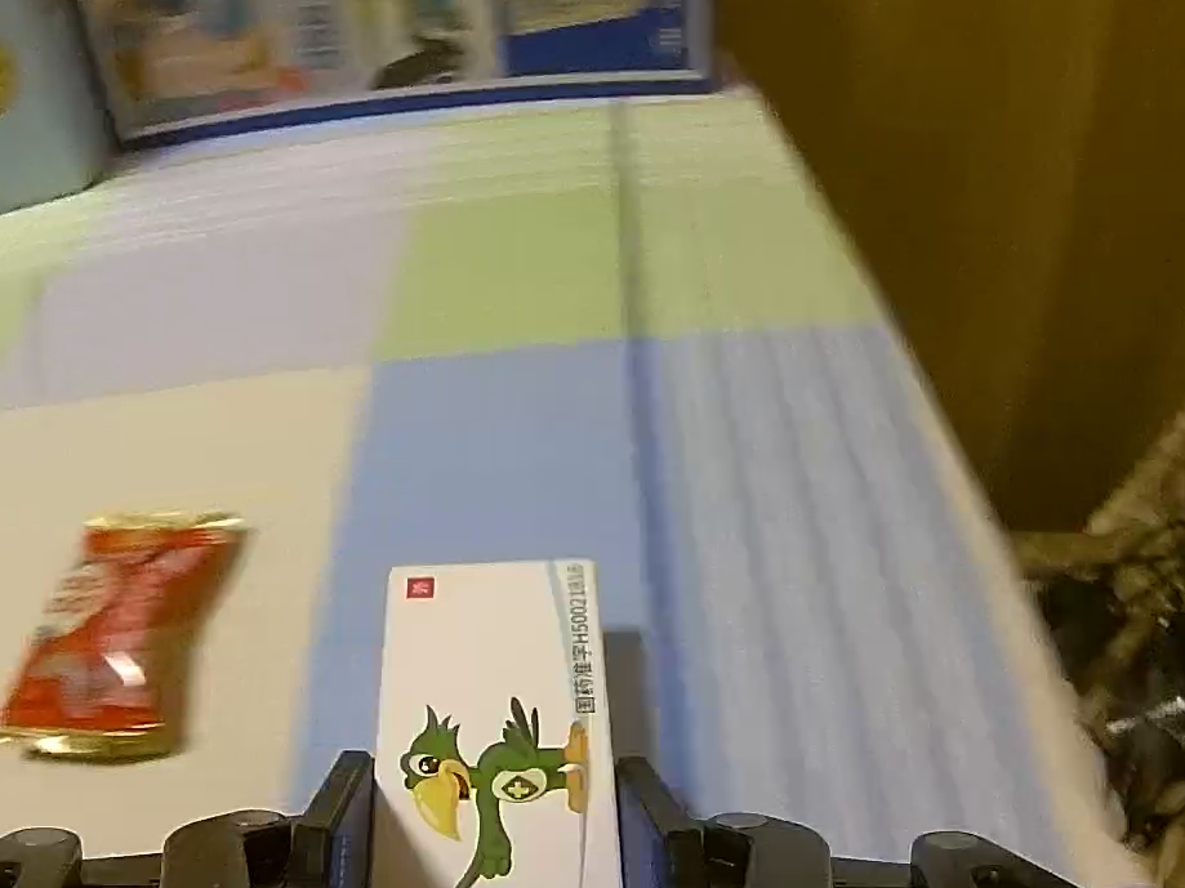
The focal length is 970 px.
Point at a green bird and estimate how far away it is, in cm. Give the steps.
Location: (512, 770)
Opposite edges: (419, 810), (586, 741)
Size in the image = √((586 − 419)² + (810 − 741)²) = 181 px
True size ≈ 2.5 cm
Depth = focal length × true size ÷ size in the image = 970 × 2.5 ÷ 181 = 13.4 cm
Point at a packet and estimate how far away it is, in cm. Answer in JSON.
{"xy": [97, 688], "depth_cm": 19.5}
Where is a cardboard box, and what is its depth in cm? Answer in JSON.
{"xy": [498, 869], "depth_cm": 12.4}
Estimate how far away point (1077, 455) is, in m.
0.691
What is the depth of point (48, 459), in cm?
26.5
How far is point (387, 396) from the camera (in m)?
0.264
